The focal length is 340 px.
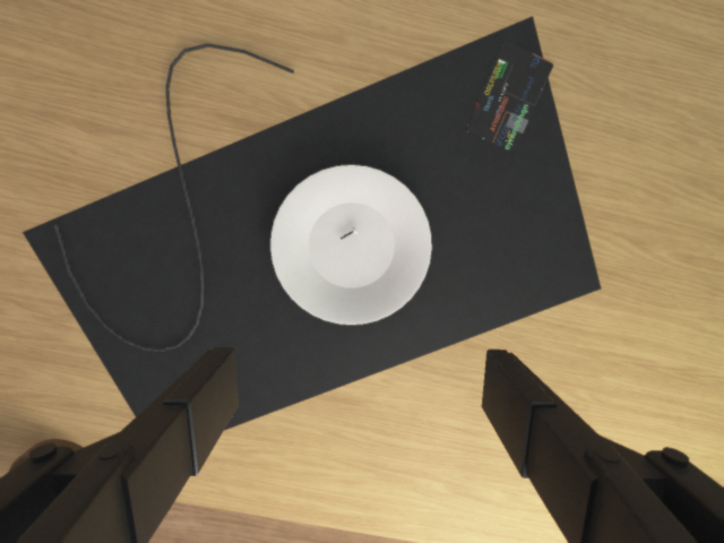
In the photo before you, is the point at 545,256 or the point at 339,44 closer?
the point at 339,44

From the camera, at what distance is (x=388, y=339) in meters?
0.380

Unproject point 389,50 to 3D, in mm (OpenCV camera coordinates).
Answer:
(26, -207, 320)

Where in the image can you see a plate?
(358, 260)

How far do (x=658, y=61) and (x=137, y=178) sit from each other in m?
0.518

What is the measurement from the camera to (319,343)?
0.379 meters

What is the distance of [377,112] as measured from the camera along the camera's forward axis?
0.331 meters

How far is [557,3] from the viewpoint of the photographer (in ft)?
1.036

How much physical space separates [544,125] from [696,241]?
0.212 m

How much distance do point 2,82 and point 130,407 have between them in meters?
0.345

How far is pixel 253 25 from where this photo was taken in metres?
0.313

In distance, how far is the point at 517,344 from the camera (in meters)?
0.386

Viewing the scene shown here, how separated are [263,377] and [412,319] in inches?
7.07

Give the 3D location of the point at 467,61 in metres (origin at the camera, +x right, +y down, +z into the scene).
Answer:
(0.100, -0.198, 0.323)

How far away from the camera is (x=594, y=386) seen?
0.400m

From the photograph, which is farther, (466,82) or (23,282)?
(23,282)

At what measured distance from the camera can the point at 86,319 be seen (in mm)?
366
